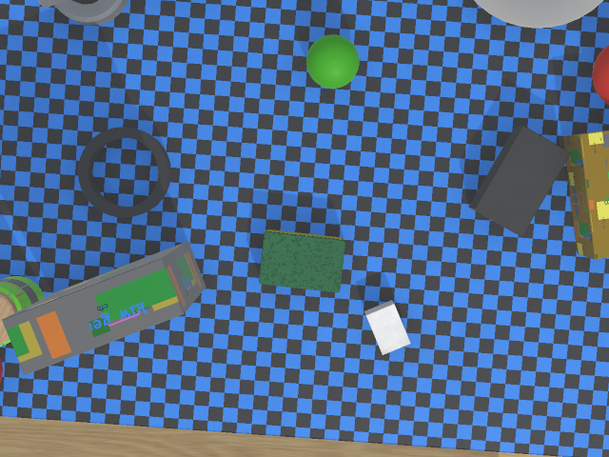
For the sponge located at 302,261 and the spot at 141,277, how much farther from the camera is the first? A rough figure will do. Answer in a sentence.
Along the optical axis, the sponge located at 302,261 is offset behind the spot at 141,277 by 169 mm.
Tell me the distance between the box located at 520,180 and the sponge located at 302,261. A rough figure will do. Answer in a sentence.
Between the box located at 520,180 and the sponge located at 302,261, the distance is 248 mm.
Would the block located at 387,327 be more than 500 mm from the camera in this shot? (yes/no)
Yes.
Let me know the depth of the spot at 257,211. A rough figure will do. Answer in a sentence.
In camera coordinates, the spot at 257,211 has a depth of 1119 mm.
